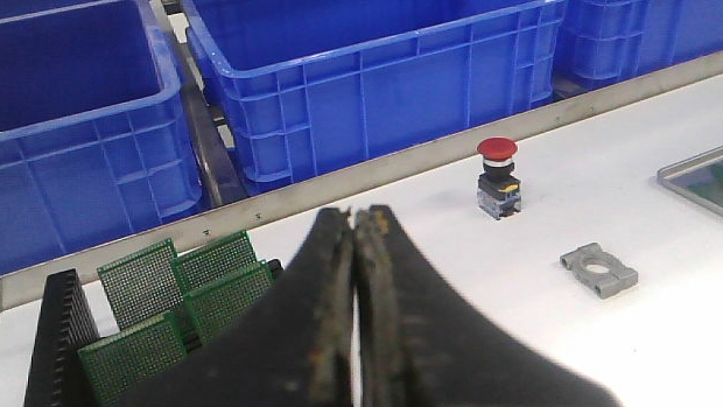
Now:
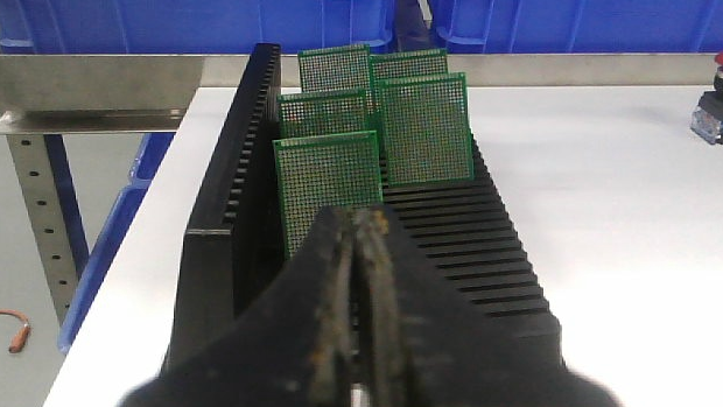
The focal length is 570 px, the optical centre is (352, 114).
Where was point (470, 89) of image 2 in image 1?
[290, 219]
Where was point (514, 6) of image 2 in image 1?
[307, 136]
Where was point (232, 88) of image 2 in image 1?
[37, 304]
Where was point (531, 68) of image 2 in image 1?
[339, 182]
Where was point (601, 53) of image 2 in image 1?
[393, 151]
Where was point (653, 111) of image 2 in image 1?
[448, 195]
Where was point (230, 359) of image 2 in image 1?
on the gripper
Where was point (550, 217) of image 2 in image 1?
hidden
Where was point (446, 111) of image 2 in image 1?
hidden
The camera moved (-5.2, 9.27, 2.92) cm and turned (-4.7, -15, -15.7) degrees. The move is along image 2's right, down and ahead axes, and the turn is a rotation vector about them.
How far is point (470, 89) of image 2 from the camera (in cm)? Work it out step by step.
Same point in image 1: (290, 219)
Lens distortion: small
Without the rotation = (290, 219) rotated by (4.7, 15, 15.7) degrees = (419, 172)
Disparity in y = 172 − 89 = 83 px
Pixels from centre = 172 − 114 = 58 px
Depth = (focal length × move down − pixels from centre × move ahead) / disparity = (570 × 9.27 − 58 × 2.92) / 83 = (5283.9 − 169.36) / 83 = 5114.54 / 83 = 61.6 cm
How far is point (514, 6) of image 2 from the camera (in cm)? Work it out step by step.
Same point in image 1: (307, 136)
Lens distortion: small
Without the rotation = (307, 136) rotated by (4.7, 15, 15.7) degrees = (458, 97)
Disparity in y = 97 − 6 = 91 px
Pixels from centre = 97 − 114 = -17 px
Depth = (focal length × move down − pixels from centre × move ahead) / disparity = (570 × 9.27 − (-17) × 2.92) / 91 = (5283.9 − (-49.64)) / 91 = 5333.54 / 91 = 58.6 cm
